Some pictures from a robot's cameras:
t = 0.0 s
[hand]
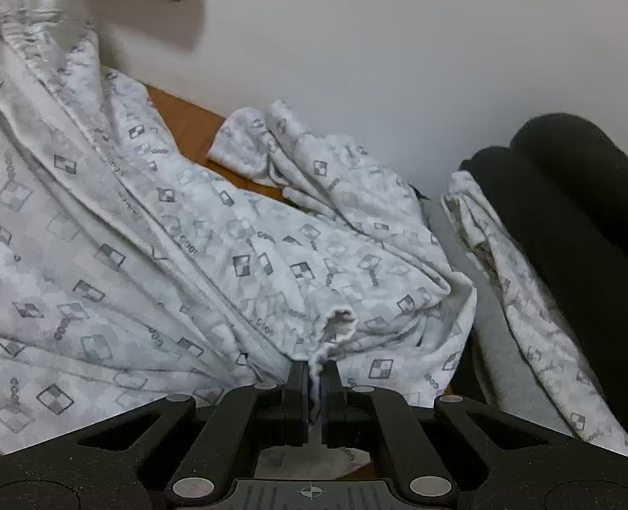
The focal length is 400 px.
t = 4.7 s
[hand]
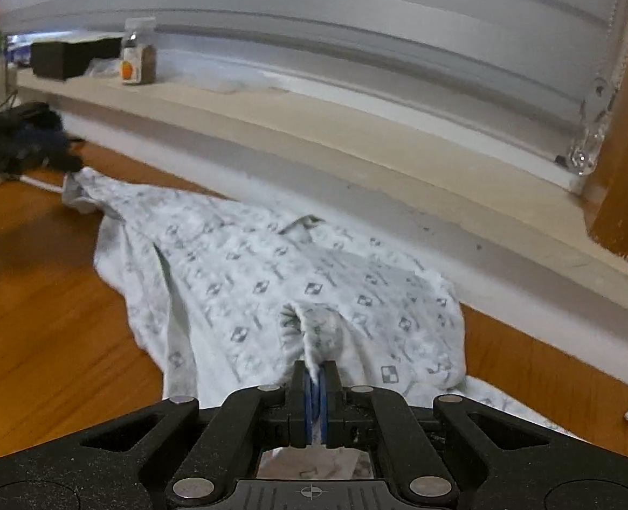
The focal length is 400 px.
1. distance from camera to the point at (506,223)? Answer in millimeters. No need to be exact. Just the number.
271
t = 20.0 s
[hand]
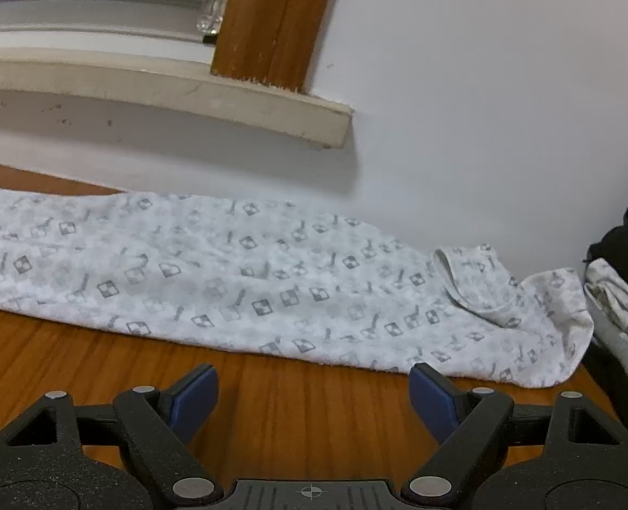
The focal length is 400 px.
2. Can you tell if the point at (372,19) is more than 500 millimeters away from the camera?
no
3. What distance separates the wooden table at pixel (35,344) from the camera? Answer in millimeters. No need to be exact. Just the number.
154
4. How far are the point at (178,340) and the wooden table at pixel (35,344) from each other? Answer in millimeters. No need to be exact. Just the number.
72
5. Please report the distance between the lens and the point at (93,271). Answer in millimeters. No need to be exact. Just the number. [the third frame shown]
204
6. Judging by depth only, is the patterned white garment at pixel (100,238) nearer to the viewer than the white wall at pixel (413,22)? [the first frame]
yes
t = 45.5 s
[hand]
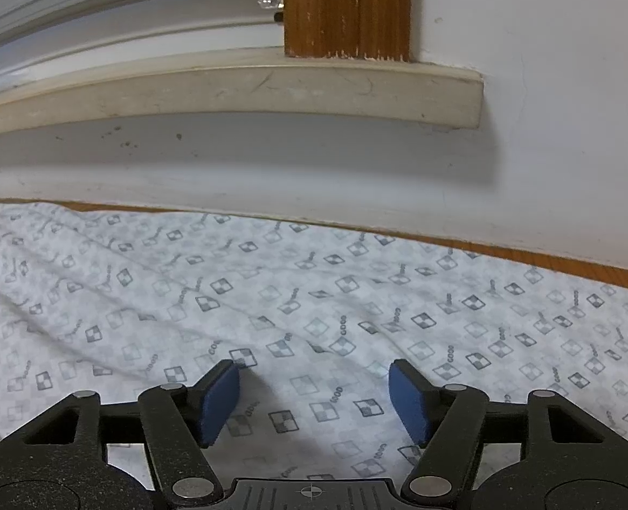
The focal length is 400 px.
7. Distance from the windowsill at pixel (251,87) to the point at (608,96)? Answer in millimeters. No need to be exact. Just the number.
215
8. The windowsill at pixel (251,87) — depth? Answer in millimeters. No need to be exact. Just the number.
219
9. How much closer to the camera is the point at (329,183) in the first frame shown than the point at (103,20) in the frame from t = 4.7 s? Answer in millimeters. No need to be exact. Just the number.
297
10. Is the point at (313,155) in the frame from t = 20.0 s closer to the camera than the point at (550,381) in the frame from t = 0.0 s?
no
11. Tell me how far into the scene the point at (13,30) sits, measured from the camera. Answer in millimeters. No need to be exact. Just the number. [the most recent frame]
348
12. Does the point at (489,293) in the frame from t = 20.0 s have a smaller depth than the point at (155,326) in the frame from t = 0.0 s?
no
